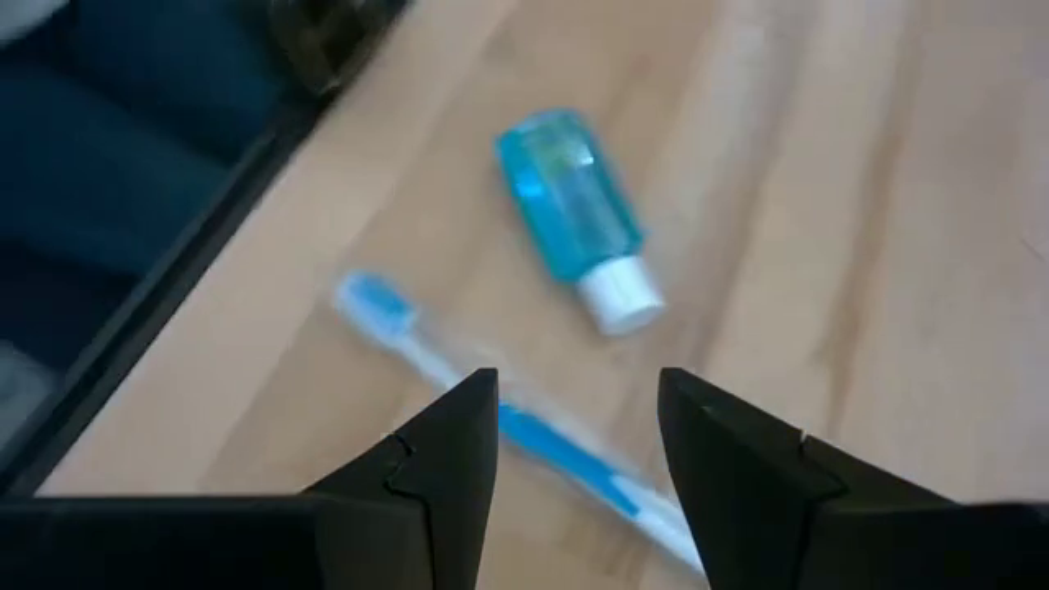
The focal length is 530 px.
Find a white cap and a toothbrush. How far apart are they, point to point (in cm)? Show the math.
White cap: at (617, 287), depth ≈ 17.7 cm
Toothbrush: at (377, 310), depth ≈ 18.0 cm
Gap in the image plane ≈ 8.1 cm
Depth gap = 18.0 - 17.7 = 0.3 cm
Straight-line distance = √(gap in the image plane² + depth gap²) = √(8.1² + 0.3²) = 8.1 cm
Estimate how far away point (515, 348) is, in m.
0.19
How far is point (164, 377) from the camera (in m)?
0.18
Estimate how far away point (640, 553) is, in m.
0.17
